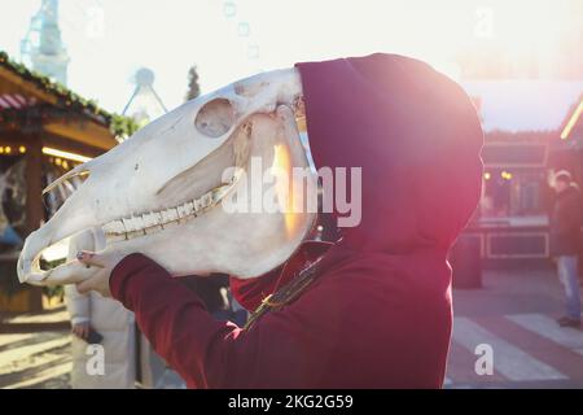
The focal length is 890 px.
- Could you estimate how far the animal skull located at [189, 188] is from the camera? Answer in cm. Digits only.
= 168.4
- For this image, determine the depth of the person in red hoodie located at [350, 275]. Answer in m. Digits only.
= 1.597
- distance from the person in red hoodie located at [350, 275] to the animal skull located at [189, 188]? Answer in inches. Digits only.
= 13.7
